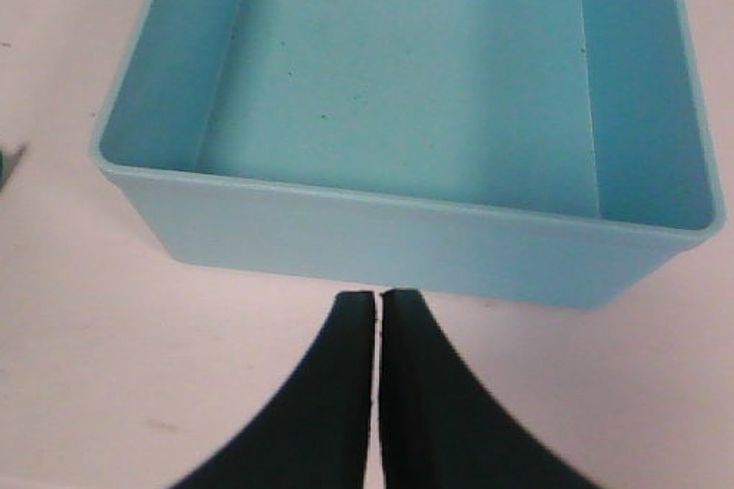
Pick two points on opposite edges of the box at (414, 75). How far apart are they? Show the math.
True span: about 23.1 cm
Edge pixels: (122, 75), (694, 75)
Span in pixels = 694 - 122 = 572 px
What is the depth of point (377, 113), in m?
0.389
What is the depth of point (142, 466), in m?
0.294
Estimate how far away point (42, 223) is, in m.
0.350
